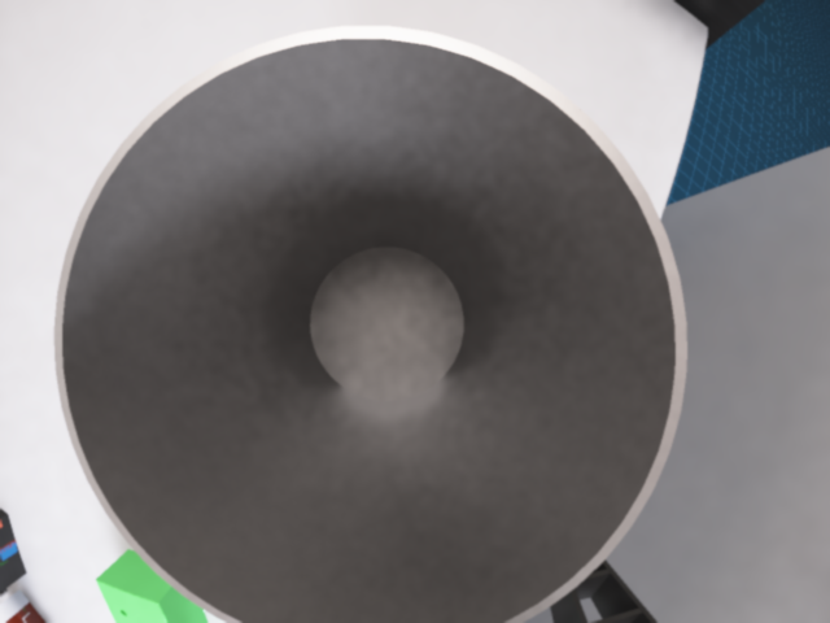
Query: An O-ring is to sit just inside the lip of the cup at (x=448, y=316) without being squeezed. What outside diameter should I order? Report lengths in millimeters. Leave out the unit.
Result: 80
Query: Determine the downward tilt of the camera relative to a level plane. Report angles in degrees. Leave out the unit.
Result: 88
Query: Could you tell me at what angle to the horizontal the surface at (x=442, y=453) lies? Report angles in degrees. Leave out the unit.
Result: 86
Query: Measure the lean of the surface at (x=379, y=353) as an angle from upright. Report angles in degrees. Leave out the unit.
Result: 90
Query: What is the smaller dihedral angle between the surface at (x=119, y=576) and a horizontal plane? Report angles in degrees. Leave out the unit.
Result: 90
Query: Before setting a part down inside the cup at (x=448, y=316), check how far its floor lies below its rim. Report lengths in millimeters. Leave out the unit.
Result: 120
